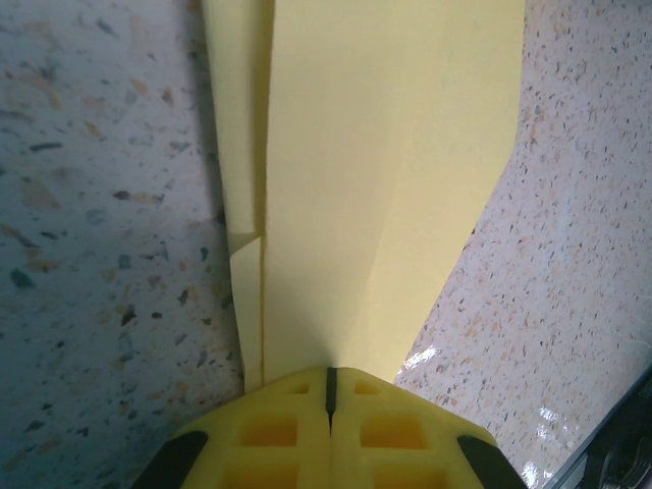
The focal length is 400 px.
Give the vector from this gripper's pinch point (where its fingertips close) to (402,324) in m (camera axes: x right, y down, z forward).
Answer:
(0.020, -0.012, 0.014)

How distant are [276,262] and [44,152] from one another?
40mm

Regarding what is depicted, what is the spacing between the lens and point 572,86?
5.23 inches

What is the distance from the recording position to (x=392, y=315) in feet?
0.34

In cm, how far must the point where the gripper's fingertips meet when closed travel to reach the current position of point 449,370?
5.3

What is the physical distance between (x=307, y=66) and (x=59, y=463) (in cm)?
7.8

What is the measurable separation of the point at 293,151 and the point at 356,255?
28mm

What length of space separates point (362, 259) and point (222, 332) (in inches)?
1.35

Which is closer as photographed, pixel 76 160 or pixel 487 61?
pixel 76 160

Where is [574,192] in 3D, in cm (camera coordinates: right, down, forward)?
(9.7, -2.0, 15.3)

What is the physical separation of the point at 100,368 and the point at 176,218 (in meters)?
0.03

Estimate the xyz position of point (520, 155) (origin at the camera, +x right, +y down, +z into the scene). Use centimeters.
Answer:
(6.1, -2.8, 12.4)

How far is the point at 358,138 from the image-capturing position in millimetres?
81

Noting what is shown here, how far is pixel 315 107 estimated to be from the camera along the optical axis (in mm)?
73

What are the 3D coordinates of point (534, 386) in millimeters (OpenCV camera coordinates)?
(94, 64, 176)

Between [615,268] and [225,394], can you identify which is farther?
[615,268]

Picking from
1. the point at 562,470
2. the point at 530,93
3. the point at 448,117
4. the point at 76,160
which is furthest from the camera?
the point at 562,470

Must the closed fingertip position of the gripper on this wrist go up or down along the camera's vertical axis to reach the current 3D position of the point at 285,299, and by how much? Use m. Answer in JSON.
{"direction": "up", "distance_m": 0.023}

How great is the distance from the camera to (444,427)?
0.06 metres

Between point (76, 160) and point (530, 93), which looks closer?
point (76, 160)

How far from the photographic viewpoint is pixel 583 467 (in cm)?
26.3

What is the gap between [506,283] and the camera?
138 mm

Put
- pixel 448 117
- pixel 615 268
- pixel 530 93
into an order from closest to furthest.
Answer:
pixel 448 117 < pixel 530 93 < pixel 615 268

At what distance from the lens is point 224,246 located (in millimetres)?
71

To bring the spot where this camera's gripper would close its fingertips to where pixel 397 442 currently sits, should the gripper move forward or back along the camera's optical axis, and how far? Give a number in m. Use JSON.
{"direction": "back", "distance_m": 0.023}

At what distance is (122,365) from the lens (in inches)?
2.56

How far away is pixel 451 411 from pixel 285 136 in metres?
0.11
